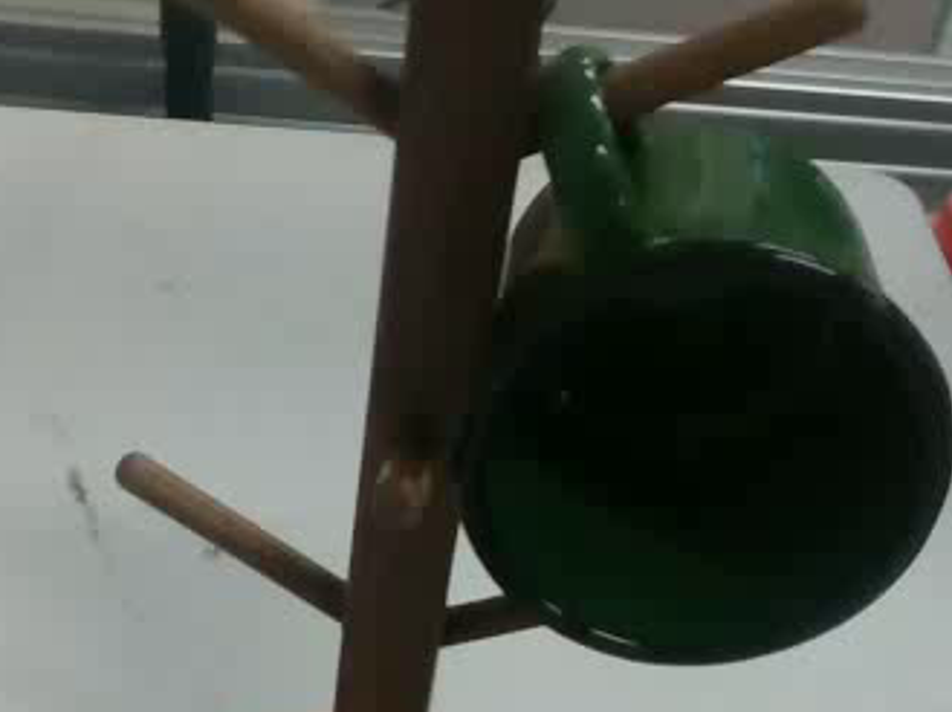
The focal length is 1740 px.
the green mug at pixel (x=704, y=467) width across (centimeters)	8
sensor-to-green mug at pixel (x=704, y=467) distance (centimeters)	38
